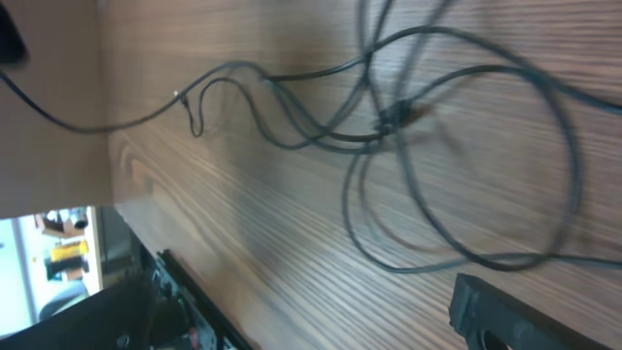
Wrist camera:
In this image, the depth of point (37, 273) is roughly 211.8 cm.
Point (422, 314) appears at a camera distance of 22.1 cm.
The distance of point (320, 145) from point (293, 296) is about 16.4 cm.
The z-distance from the camera to point (465, 218) is 19.1 cm.
The distance between the lens and point (293, 296) is 32.8 cm.
The range offset of point (234, 200) beyond point (320, 145) is 11.7 cm.
